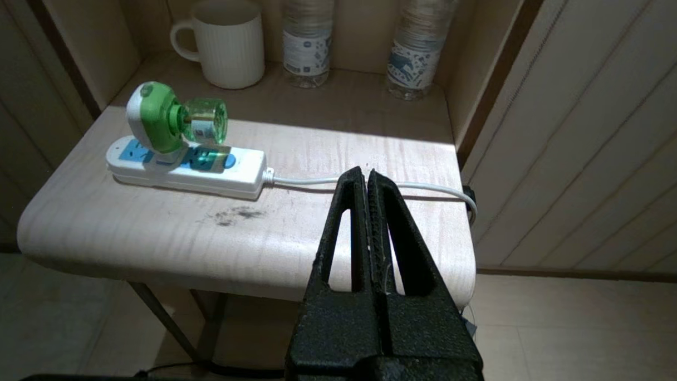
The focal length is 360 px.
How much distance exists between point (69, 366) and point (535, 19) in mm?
1200

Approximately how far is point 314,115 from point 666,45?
1.521 feet

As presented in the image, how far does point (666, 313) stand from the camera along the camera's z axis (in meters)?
1.164

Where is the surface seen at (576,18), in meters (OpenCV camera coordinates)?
(0.282, -0.205, 0.429)

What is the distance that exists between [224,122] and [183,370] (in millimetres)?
807

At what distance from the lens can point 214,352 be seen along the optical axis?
3.119ft

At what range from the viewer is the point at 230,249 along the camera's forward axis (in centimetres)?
37.6

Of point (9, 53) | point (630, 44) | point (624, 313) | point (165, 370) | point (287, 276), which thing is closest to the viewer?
point (287, 276)

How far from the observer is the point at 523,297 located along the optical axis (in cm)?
116.0

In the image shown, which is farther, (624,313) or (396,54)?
(624,313)

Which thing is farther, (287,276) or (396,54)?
(396,54)

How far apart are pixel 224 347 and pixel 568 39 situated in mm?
995

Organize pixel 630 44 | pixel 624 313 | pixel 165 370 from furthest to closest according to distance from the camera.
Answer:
pixel 624 313 > pixel 165 370 > pixel 630 44

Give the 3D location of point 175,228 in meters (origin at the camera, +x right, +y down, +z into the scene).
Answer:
(-0.176, 0.041, 0.383)

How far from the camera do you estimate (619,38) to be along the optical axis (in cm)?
44.6

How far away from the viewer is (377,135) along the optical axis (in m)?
0.500

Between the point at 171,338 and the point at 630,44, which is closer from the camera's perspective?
the point at 630,44

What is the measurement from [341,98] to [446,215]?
24.4 cm

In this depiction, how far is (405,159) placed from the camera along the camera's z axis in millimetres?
474

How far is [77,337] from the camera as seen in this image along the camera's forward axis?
939mm

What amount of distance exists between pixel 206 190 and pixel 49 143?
0.535m

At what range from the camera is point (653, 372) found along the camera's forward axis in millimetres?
1049

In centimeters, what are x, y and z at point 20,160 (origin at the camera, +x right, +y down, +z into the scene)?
(-68.6, -6.4, 76.4)
